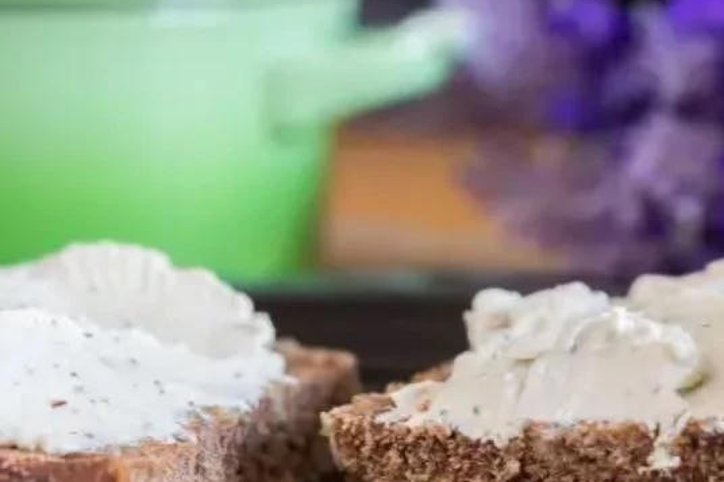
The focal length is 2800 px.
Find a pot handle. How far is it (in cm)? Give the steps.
Pixel: (366, 72)
Opposite edges: (268, 110), (465, 33)
Size in the image = √((465 - 268)² + (110 - 33)²) = 212 px
Real size ≈ 3.7 cm
Distance from the camera = focal length × real size / size in the image = 2800 × 3.7 / 212 = 48.9 cm
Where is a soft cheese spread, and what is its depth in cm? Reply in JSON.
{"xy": [690, 342], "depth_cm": 36.1}
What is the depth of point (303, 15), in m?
0.481
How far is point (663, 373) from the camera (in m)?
0.359
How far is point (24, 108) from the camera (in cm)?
46.1
